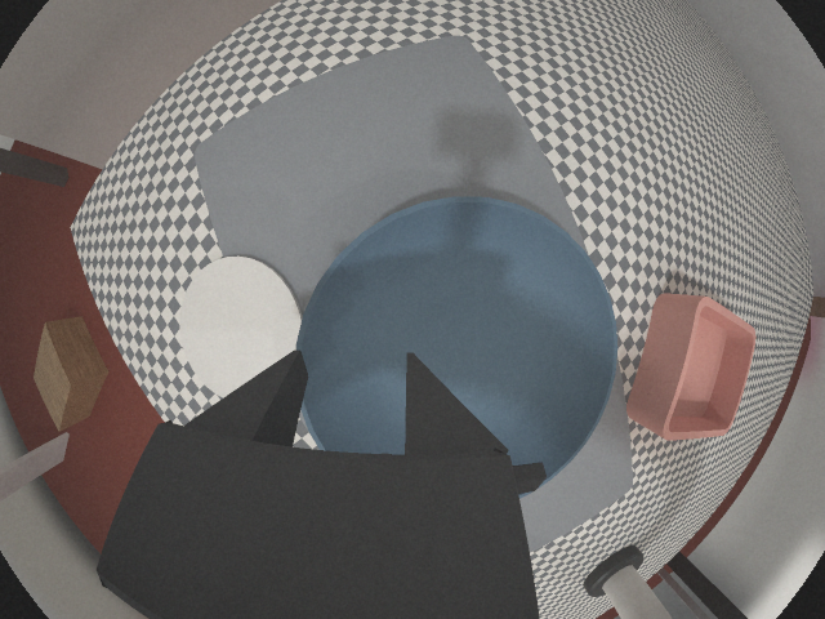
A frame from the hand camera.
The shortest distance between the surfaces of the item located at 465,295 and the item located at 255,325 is 26 mm.
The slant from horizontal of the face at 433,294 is 2°.
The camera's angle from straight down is 6°.
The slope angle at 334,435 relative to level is 53°.
